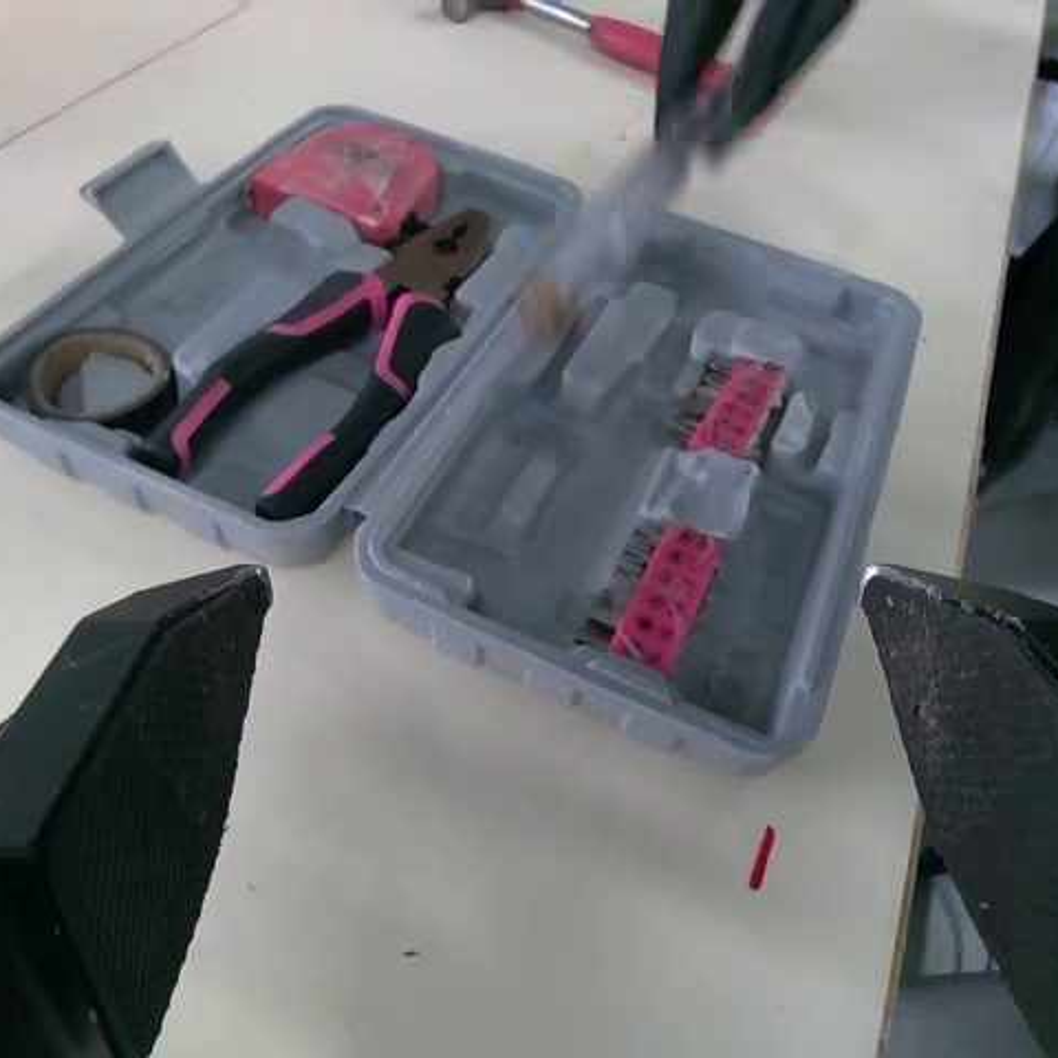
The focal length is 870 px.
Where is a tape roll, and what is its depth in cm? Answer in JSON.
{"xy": [98, 373], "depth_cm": 25.3}
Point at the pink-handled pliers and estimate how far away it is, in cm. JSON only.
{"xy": [380, 400], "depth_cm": 25.1}
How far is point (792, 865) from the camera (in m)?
0.197
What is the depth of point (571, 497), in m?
0.248
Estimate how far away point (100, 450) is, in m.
0.223
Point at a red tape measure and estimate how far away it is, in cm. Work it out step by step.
Pixel: (340, 166)
Opposite edges: (279, 159), (437, 200)
Size in the image = √((437 − 279)² + (200 − 159)²) = 163 px
Physical size ≈ 6.0 cm
Distance from the camera = focal length × physical size ÷ size in the image = 870 × 6.0 ÷ 163 = 32.0 cm
